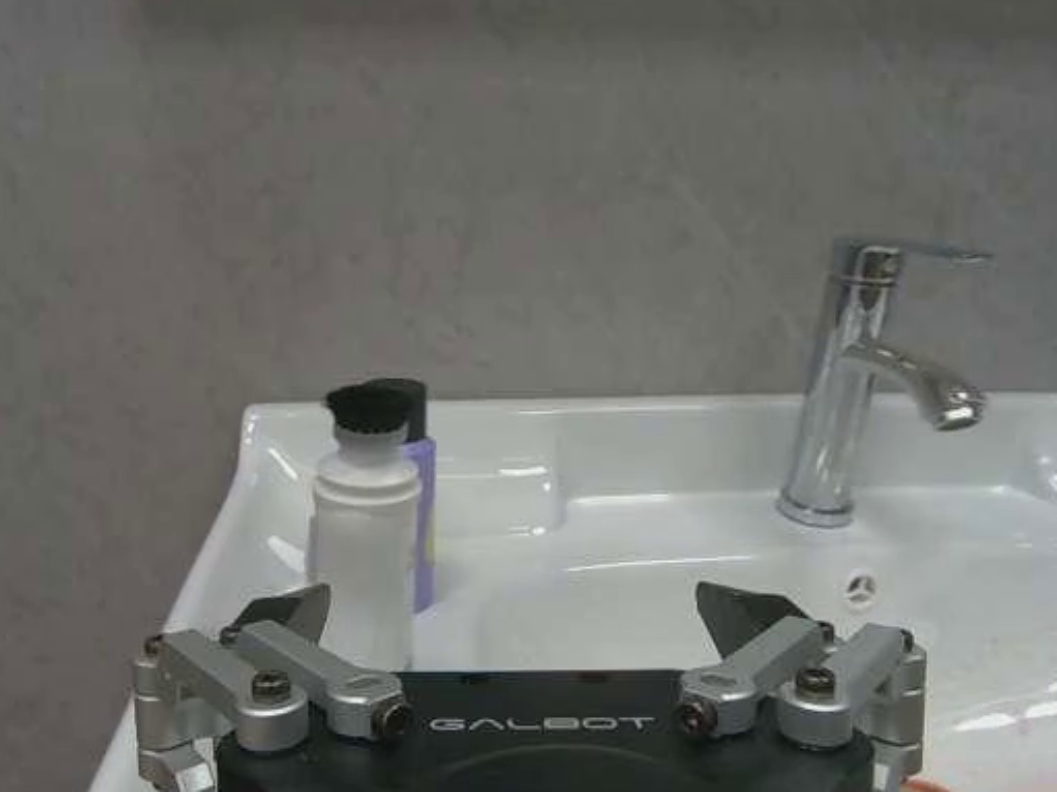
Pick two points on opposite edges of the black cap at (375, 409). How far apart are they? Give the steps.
Actual span ~ 2.9 cm
Endpoints: (329, 409), (410, 409)
Span in pixels = 410 - 329 = 81 px
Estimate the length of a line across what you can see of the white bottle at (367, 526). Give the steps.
Actual span ~ 3.8 cm
Endpoints: (312, 523), (415, 530)
Span in pixels = sqrt((415 - 312)**2 + (530 - 523)**2) = 103 px
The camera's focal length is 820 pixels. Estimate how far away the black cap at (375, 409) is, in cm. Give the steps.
Depth = focal length * actual span / span in pixels = 820 * 2.9 / 81 = 29.4 cm
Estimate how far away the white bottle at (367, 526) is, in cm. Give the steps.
Depth = focal length * actual span / span in pixels = 820 * 3.8 / 103 = 30.3 cm
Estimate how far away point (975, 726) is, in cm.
51.8
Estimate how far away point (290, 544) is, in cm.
48.8
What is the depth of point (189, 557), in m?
0.600
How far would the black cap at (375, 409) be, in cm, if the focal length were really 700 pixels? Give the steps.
Depth = focal length * actual span / span in pixels = 700 * 2.9 / 81 = 25.1 cm
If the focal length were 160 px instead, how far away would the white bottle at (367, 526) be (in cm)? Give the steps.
Depth = focal length * actual span / span in pixels = 160 * 3.8 / 103 = 5.9 cm
